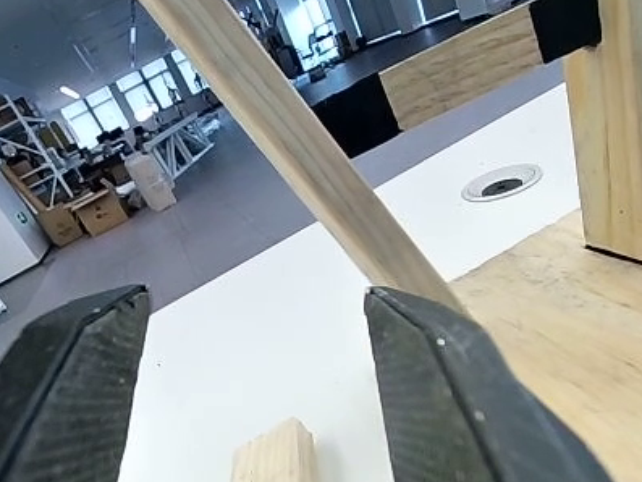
pixel [406, 117] camera distance (centimeters)	19.3
pixel [550, 18] depth (from camera) (centimeters)	20.2
sensor-to-pixel [592, 227] distance (centimeters)	24.3
estimated depth of pixel [484, 334] (centimeters)	7.4
